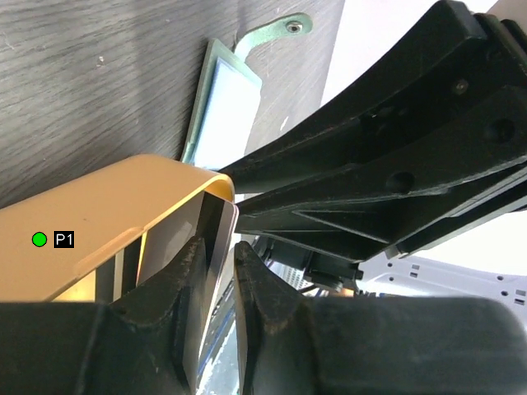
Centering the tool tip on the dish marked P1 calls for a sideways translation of 0.041 m to the left.
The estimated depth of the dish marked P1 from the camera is 0.083 m.
